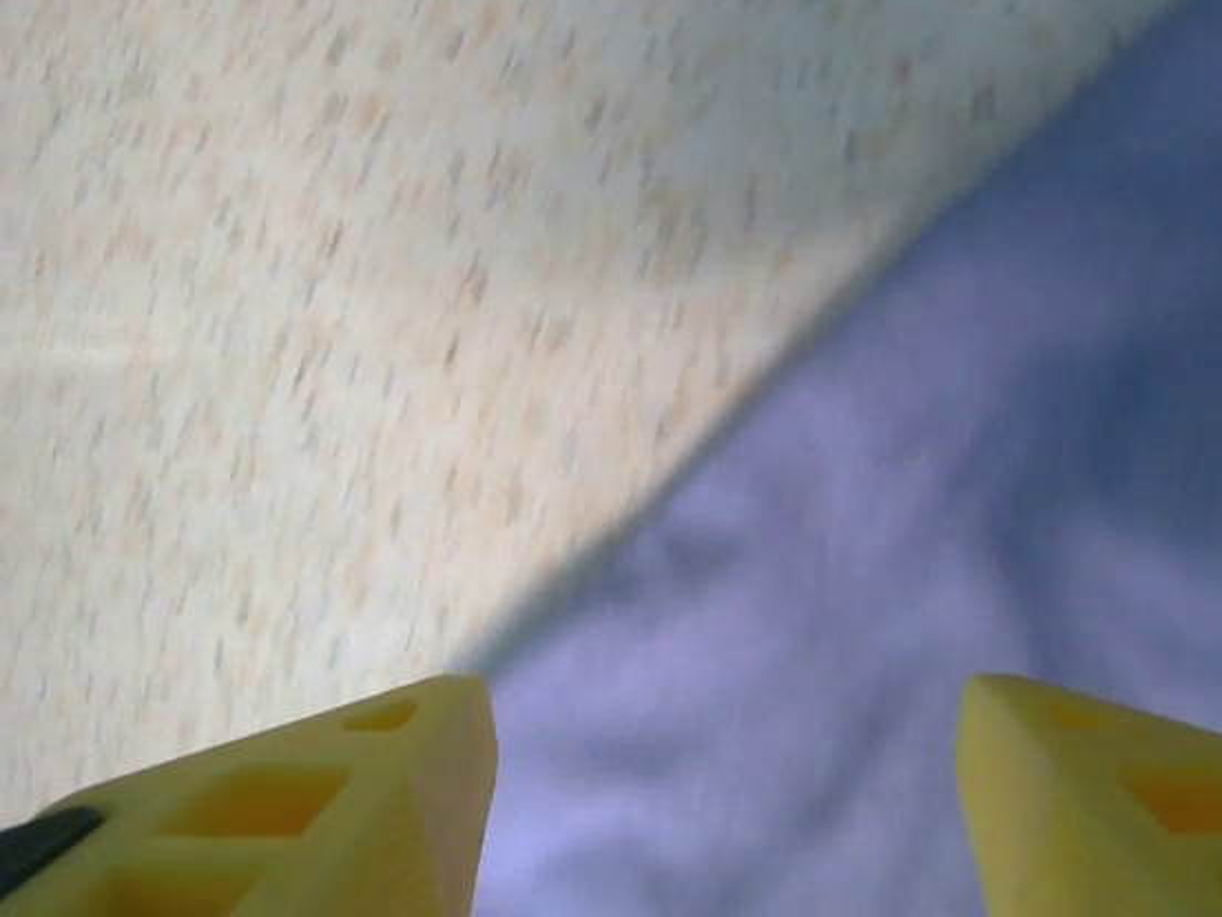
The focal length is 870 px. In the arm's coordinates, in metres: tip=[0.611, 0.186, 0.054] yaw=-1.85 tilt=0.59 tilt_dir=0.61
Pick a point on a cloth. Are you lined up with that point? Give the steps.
Cloth: pixel (1099, 450)
Spot straight below the gripper: (849, 602)
Offset right in the image ≈ 0.033 m
Offset up in the image ≈ 0.025 m
Image right, in the arm's axes = (cos(yaw), sin(yaw)) = (cos(-1.85), sin(-1.85)) = (-0.276, -0.961)
Image up, in the arm's axes = (-sin(yaw), cos(yaw)) = (0.961, -0.276)
Move = offset right × image right + offset up × image up = 0.033 × (-0.276, -0.961) + 0.025 × (0.961, -0.276) = (0.015, -0.039) m
Goal = tip + move = (0.611, 0.186) + (0.015, -0.039) = (0.626, 0.147) m
Length of the move = √(0.015² + (-0.039)²) = 0.042 m
Lined up (within 0.02 m)? 0.042 ≥ 0.02, so no
